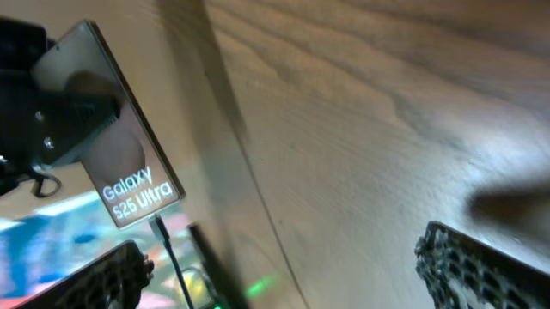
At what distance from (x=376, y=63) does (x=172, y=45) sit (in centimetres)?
30.1

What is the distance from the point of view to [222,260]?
480 millimetres

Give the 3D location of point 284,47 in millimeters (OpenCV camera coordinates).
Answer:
(7, -58, 152)

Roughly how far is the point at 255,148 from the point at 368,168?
0.113m

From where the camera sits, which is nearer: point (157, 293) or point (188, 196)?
point (188, 196)

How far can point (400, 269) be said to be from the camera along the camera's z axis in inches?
5.07

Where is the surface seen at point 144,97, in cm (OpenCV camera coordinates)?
(-31.4, -13.7, 68.4)

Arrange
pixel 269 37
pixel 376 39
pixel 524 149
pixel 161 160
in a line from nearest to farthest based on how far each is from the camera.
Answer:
1. pixel 524 149
2. pixel 376 39
3. pixel 269 37
4. pixel 161 160

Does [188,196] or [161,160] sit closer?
[161,160]

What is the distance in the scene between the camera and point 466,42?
3.12 inches

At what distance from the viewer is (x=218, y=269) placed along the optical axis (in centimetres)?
50.0

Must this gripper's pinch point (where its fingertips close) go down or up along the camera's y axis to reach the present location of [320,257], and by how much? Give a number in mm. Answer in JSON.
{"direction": "down", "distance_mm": 35}

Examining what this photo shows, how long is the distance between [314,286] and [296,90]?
0.483 ft

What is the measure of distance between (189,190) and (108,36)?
43.8 centimetres

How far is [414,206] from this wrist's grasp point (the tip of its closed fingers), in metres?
0.061

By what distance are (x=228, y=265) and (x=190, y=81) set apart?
29.7cm

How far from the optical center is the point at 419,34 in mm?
90

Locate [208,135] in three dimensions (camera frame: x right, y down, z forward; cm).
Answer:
(-7.5, -2.1, 32.5)

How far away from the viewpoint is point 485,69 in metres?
0.077

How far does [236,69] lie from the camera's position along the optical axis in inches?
8.25

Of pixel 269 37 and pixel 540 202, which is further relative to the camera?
pixel 269 37

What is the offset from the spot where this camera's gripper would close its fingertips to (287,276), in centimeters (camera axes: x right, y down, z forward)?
(1.4, 7.6, 15.3)

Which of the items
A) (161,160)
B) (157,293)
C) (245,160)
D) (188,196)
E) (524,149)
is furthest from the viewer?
(157,293)

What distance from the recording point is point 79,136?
0.704 ft

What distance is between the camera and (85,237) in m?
0.864

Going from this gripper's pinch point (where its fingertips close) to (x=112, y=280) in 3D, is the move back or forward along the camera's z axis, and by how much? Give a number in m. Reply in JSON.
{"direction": "back", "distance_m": 0.020}
